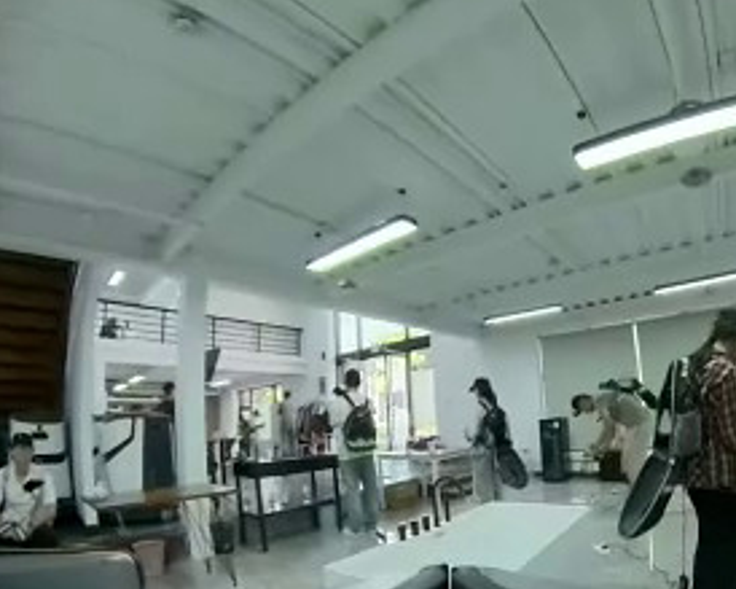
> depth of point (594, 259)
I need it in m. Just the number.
4.27
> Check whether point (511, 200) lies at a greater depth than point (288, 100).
yes
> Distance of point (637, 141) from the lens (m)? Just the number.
1.83
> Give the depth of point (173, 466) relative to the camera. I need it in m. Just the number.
3.64
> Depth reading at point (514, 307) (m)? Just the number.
5.00
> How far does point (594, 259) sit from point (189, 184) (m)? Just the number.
4.12
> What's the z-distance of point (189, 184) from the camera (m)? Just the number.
3.01
